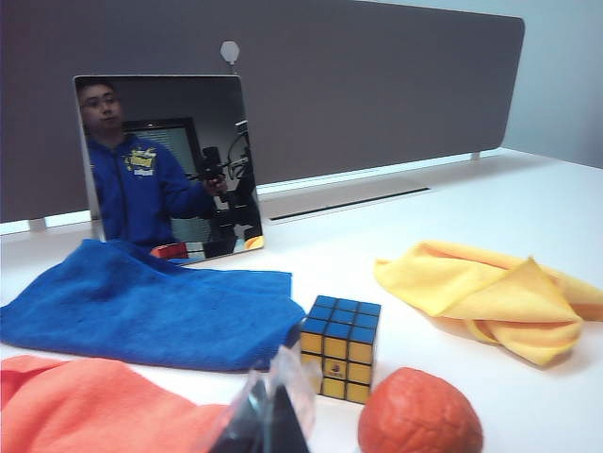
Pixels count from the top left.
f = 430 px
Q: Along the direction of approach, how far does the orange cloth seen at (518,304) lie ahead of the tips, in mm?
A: Around 254 millimeters
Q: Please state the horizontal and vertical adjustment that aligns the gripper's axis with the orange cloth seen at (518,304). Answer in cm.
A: 20.2 centimeters to the right, 17.8 centimeters down
